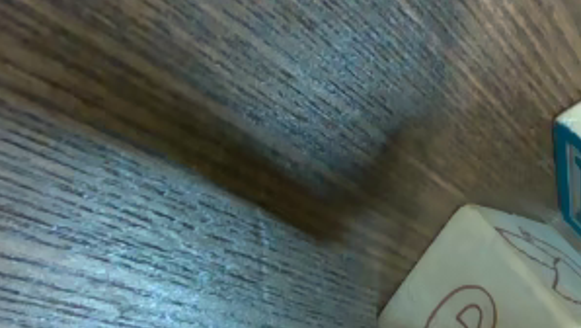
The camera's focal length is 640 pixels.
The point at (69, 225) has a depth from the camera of 0.080 m.
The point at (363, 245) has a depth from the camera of 0.102 m.
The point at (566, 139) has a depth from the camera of 0.099 m.
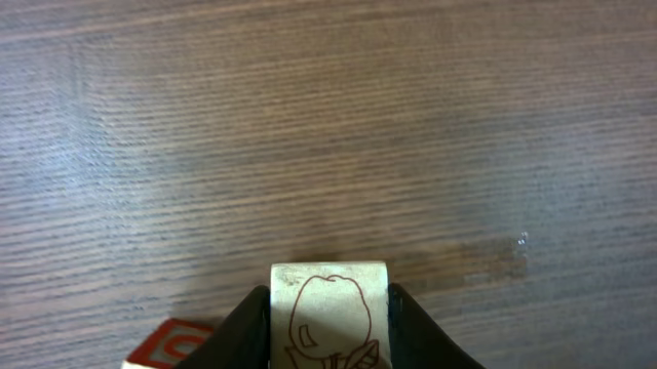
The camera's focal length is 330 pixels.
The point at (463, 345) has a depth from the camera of 0.126 m.
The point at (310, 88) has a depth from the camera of 0.122 m.
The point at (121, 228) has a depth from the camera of 0.116 m.
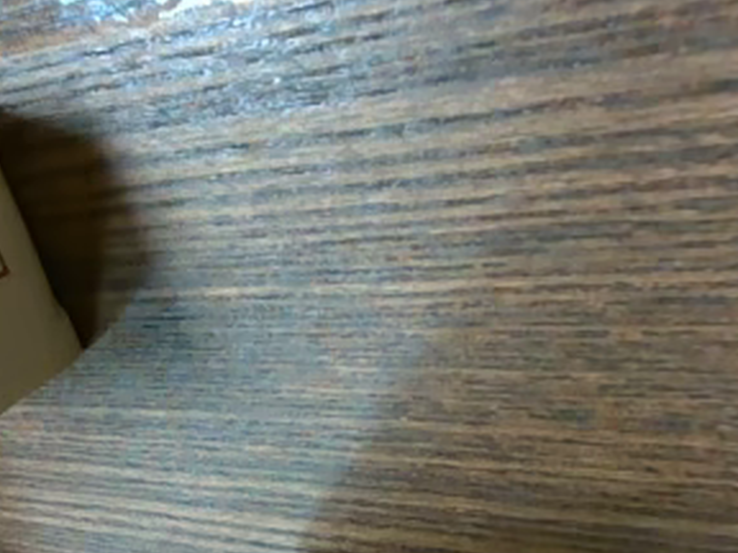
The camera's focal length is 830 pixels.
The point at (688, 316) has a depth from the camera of 0.066 m.
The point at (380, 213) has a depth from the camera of 0.073 m.
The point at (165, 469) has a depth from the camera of 0.097 m.
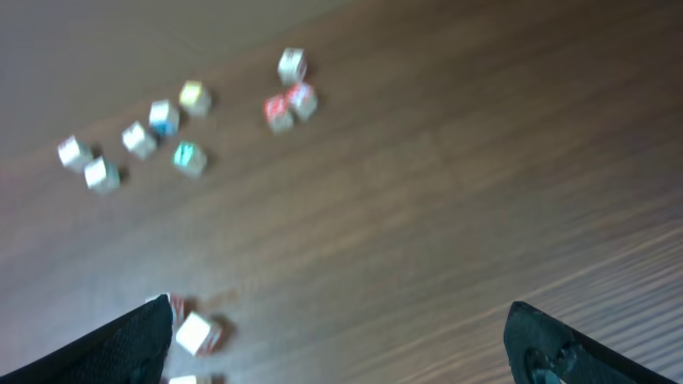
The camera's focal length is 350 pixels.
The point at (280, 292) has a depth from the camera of 0.389 m.
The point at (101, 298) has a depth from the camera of 0.432 m.
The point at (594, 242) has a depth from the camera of 0.346 m.
